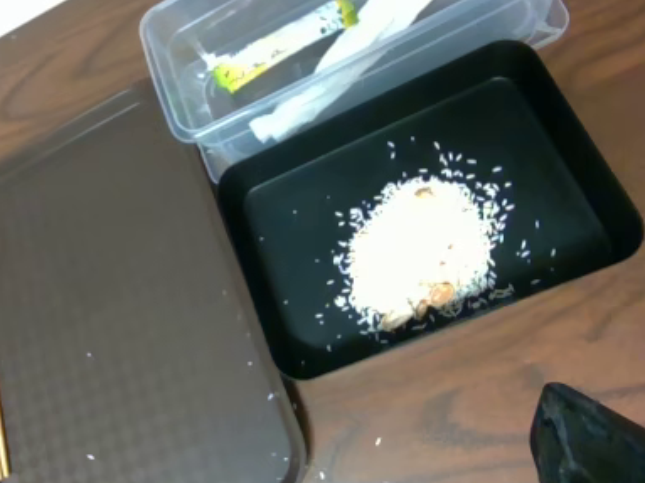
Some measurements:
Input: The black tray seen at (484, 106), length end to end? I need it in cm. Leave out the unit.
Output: 28.0
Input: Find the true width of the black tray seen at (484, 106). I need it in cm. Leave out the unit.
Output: 18.9
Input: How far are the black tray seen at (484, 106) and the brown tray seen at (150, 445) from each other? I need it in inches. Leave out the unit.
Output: 15.6
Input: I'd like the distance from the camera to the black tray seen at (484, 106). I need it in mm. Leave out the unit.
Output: 445
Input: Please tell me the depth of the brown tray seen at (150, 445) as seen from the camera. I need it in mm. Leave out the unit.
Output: 462
